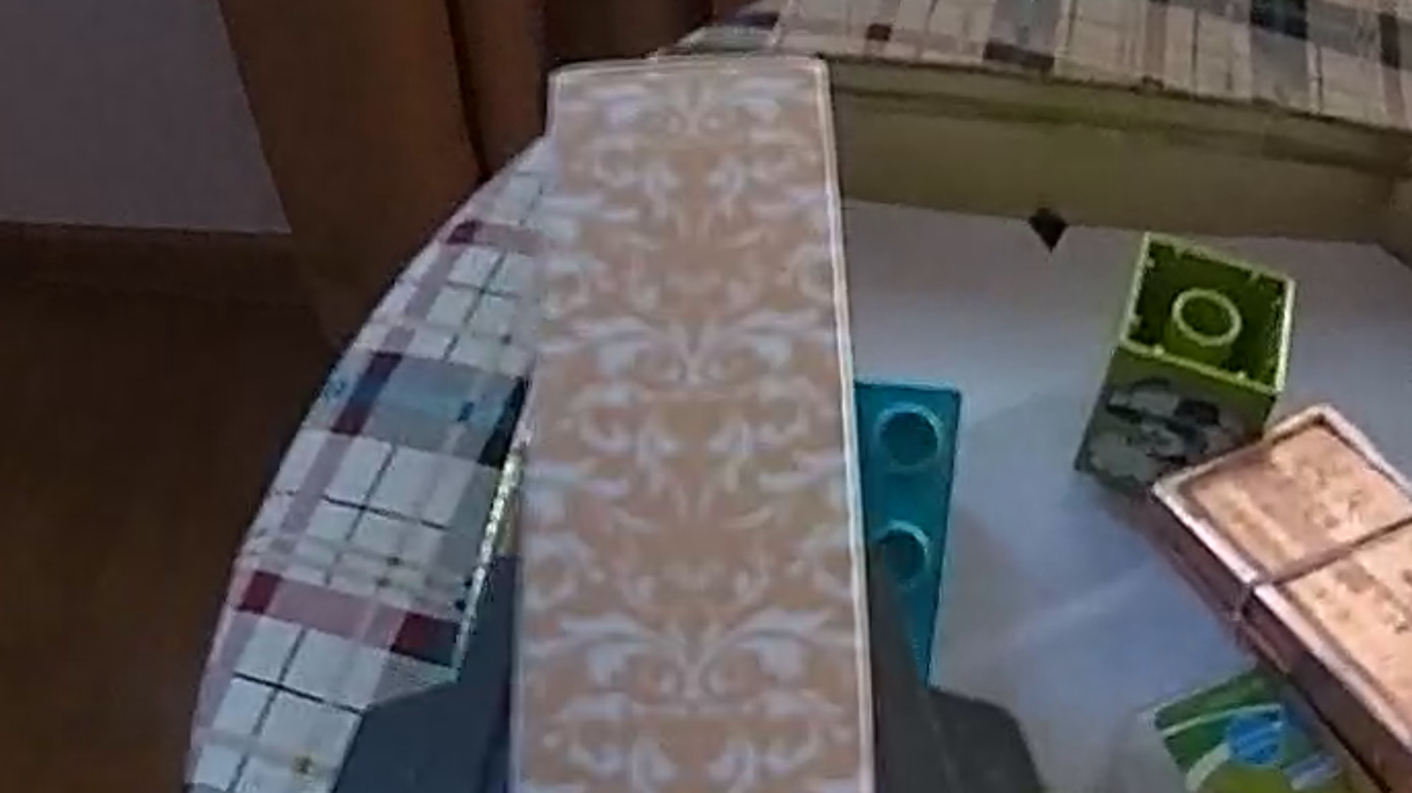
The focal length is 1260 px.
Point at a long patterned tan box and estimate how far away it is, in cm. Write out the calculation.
Location: (695, 522)
Opposite edges: (514, 513), (858, 513)
Size in pixels = 858 - 514 = 344 px
Real size ≈ 2.5 cm
Depth = focal length · real size / size in pixels = 1260 · 2.5 / 344 = 9.2 cm
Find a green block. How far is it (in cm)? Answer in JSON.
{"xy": [1199, 348], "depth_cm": 20.9}
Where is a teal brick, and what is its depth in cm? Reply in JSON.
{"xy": [911, 502], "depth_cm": 16.4}
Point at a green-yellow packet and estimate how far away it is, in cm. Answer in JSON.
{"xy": [1281, 779], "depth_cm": 16.4}
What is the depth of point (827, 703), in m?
0.082
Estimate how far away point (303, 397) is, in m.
1.049
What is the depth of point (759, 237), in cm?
10.2
